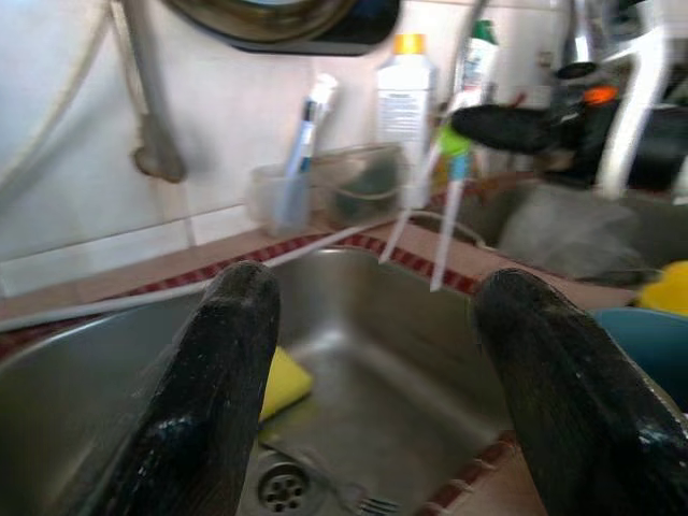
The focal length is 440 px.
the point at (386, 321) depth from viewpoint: 52.4 cm
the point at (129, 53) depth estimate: 39.3 cm
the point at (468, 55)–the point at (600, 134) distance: 48.1 cm
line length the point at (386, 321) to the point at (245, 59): 34.8 cm
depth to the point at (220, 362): 6.3 cm
